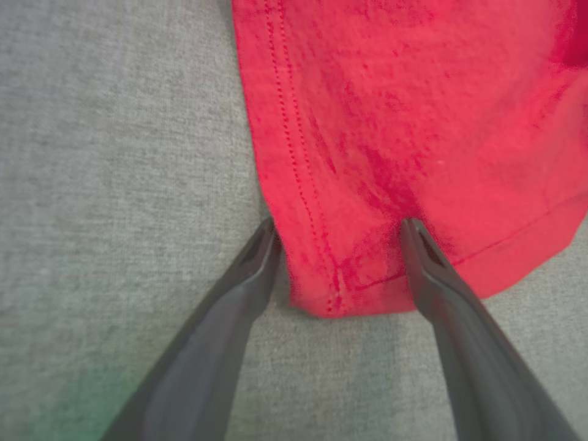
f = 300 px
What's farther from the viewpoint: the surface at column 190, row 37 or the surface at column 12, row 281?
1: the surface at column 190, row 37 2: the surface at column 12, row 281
1
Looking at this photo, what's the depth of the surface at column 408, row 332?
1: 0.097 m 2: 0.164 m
1
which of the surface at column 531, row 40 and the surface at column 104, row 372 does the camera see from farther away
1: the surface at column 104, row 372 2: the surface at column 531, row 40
2
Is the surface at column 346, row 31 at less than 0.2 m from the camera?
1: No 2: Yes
2
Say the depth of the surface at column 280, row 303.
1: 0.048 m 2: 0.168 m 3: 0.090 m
3
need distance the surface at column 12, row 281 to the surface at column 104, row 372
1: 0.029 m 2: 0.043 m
1
